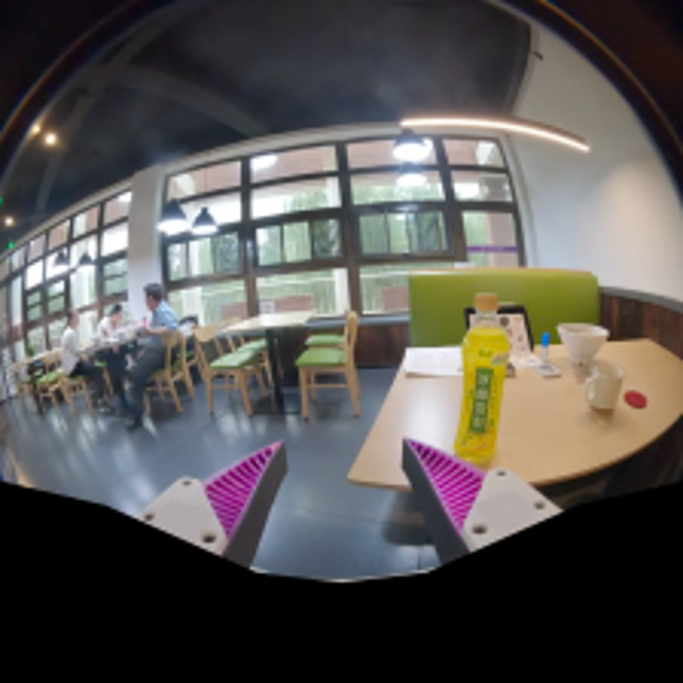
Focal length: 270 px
The distance between the camera and the surface at (178, 266) comes out to 10.0ft.
The distance between the camera and the yellow bottle at (483, 391) comes out to 1.0ft.
The distance between the camera and the surface at (324, 370) comes out to 6.9ft.
The distance between the camera and the surface at (407, 218) comes out to 9.8ft.
